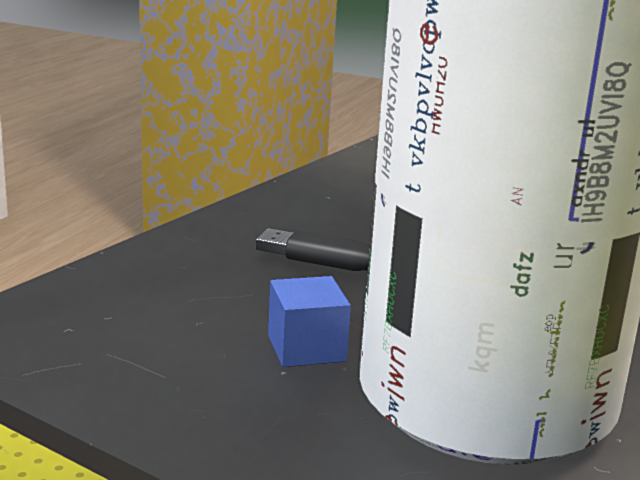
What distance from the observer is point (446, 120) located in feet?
0.73

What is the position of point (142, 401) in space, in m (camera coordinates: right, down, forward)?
(-0.049, 0.045, 0.273)

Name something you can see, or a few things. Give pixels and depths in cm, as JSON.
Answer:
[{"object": "USB stick", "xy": [316, 248], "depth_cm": 36.0}]

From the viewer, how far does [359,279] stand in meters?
0.35

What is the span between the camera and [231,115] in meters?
2.63

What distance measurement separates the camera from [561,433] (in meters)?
0.25

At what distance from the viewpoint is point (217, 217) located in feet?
1.32

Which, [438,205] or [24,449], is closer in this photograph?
[438,205]

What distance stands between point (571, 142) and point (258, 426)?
0.11 metres

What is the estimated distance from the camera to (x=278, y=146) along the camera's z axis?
286.5 cm

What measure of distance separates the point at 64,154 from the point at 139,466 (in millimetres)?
3497

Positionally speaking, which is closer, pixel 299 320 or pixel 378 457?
pixel 378 457

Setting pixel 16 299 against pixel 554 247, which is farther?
pixel 16 299

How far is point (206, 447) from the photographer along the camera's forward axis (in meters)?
0.26

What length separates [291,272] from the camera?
35.7 cm

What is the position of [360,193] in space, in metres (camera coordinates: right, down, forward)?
(0.018, -0.021, 0.438)

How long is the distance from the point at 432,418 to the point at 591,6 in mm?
108

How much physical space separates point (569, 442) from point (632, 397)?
50 mm
